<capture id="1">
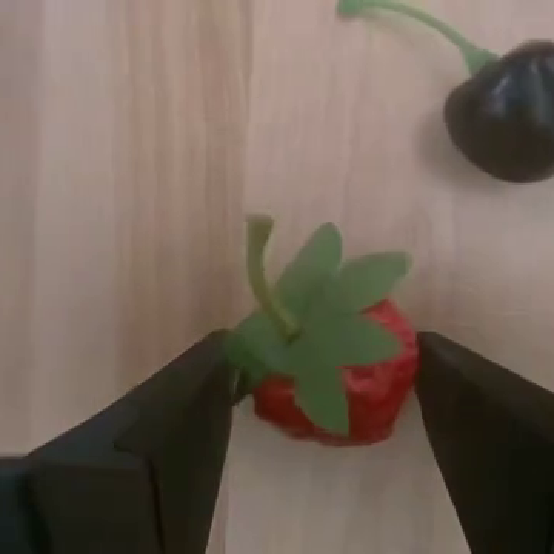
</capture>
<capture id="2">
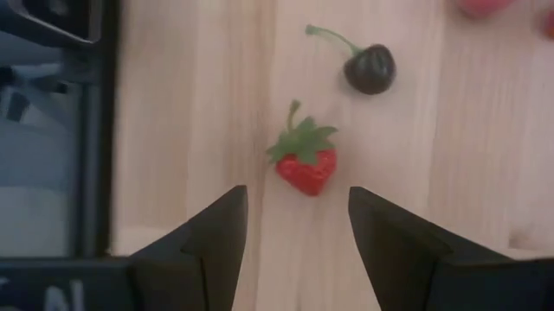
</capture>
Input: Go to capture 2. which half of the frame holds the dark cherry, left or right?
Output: right
